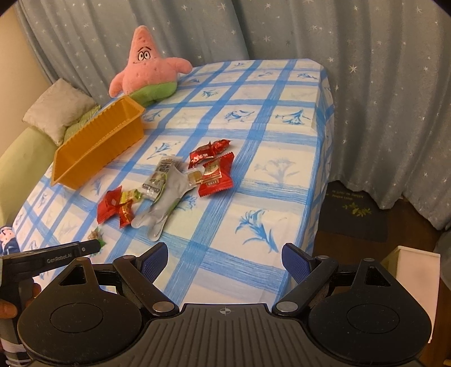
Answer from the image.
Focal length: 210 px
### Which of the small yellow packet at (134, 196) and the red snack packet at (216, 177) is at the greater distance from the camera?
small yellow packet

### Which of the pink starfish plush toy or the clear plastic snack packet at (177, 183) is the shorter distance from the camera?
clear plastic snack packet

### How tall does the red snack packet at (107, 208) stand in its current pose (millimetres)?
24

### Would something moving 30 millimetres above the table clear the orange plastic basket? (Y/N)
N.

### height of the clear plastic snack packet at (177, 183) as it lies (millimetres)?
26

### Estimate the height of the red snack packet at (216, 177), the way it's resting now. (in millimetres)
31

